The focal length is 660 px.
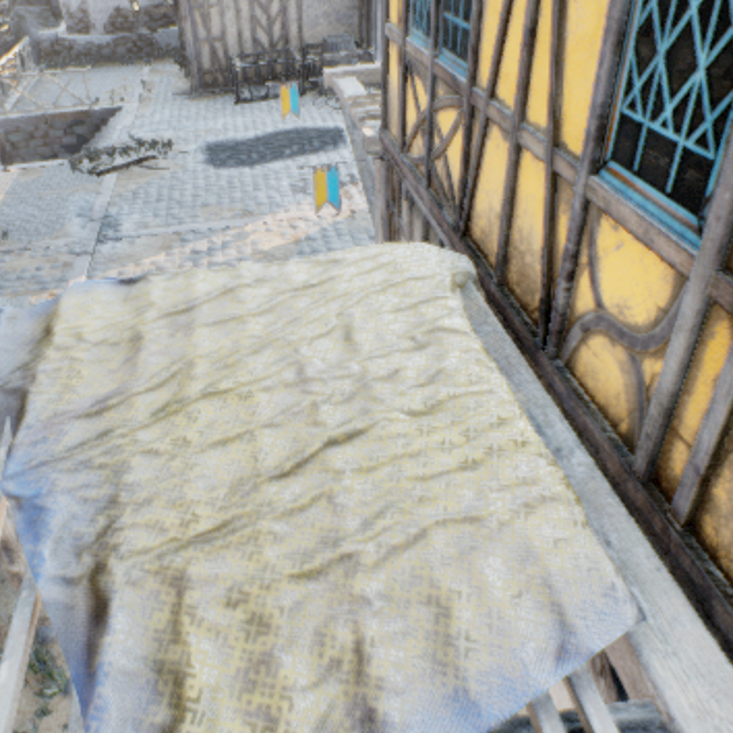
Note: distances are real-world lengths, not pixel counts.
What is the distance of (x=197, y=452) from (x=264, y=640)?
2.99 ft

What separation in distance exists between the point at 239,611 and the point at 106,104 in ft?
66.3

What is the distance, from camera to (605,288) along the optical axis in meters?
2.89

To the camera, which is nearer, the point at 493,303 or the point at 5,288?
the point at 493,303

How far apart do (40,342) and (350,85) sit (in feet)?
20.7

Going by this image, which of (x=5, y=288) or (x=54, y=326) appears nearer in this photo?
(x=54, y=326)

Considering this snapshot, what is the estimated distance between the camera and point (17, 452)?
2790mm

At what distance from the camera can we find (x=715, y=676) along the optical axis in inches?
87.6

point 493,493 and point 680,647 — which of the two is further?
point 493,493

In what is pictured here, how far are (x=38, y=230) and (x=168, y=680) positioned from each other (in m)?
11.9

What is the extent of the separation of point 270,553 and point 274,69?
19.8 metres

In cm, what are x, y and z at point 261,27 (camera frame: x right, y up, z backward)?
(-311, 994, -1876)

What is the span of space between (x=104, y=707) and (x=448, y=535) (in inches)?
50.4

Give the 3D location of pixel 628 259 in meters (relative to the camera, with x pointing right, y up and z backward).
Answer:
(0.98, 0.41, -2.70)

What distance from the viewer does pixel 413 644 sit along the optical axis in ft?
7.12

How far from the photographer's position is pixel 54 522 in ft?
8.20

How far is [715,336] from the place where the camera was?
2291 mm

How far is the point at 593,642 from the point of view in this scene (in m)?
2.20

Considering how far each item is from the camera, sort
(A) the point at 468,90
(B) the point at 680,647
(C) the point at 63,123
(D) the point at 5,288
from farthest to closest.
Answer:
(C) the point at 63,123 → (D) the point at 5,288 → (A) the point at 468,90 → (B) the point at 680,647

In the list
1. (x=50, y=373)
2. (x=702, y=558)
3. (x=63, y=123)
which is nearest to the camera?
(x=702, y=558)

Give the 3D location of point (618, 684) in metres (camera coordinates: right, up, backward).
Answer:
(0.85, -1.10, -2.52)

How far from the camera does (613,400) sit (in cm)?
296

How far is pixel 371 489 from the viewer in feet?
8.76
